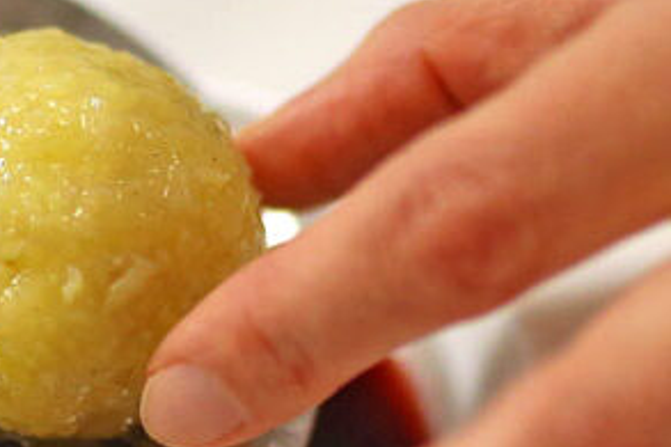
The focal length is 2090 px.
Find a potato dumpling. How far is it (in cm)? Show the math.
Pixel: (56, 228)
Endpoints: (1, 425), (106, 49)
Span in pixels = √((106 - 1)² + (425 - 49)²) = 390 px
Physical span ≈ 5.0 cm
Depth = focal length · physical span / span in pixels = 2090 · 5.0 / 390 = 26.8 cm
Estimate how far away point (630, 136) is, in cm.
22.1
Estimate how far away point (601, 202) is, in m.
0.22
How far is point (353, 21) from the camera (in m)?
0.37
